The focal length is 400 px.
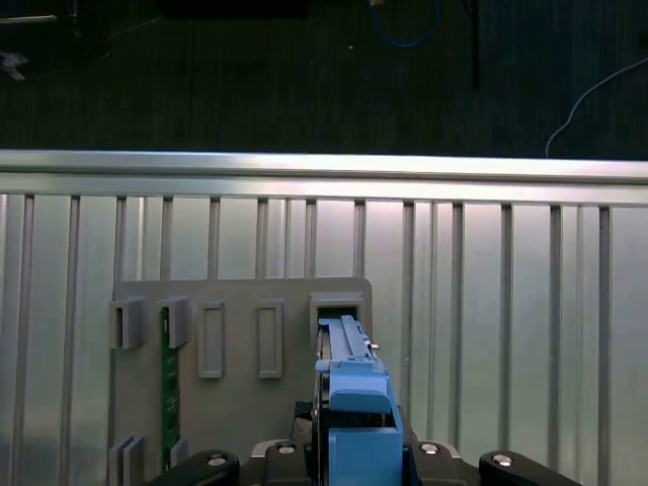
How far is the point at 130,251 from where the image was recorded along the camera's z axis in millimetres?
326

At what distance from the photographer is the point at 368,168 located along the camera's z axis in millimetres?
324

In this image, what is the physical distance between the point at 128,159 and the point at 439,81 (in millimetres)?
1016

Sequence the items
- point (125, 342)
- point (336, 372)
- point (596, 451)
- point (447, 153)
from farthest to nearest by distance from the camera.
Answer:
point (447, 153) → point (596, 451) → point (125, 342) → point (336, 372)

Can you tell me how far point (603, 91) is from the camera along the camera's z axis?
3.672 ft

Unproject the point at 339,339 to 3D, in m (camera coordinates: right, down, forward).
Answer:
(0.007, 0.044, 0.191)

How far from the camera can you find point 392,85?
1.127 m

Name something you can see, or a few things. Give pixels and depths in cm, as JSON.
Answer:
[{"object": "holder", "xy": [233, 405], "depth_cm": 31.4}, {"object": "green board", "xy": [166, 380], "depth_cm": 29.9}]

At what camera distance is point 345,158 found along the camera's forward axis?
1.067 feet

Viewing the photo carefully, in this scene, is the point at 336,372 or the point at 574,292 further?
the point at 574,292

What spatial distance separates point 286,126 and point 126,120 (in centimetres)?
46.4

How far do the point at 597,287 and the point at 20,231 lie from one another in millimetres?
474

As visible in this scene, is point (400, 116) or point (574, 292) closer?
point (574, 292)

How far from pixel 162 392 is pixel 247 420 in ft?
0.226

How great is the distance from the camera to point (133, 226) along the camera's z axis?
1.072 feet

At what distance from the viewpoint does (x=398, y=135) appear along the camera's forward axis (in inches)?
44.18

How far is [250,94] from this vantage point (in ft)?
3.731

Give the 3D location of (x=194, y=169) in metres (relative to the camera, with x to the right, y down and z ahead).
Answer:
(-0.106, -0.064, 0.326)
